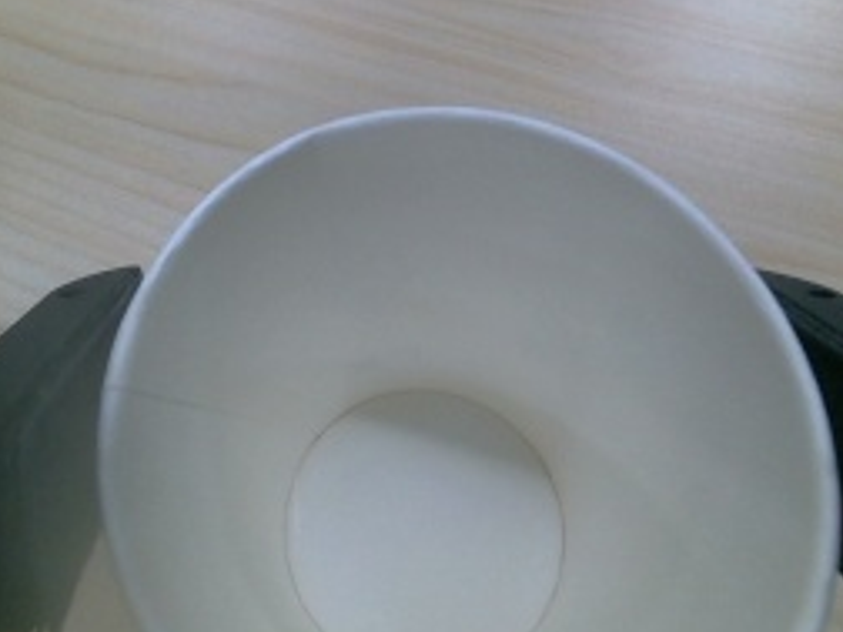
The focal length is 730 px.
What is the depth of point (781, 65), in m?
0.199
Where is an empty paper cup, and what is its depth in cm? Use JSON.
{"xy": [463, 396], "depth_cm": 15.1}
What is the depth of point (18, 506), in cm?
6.3
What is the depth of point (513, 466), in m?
0.147
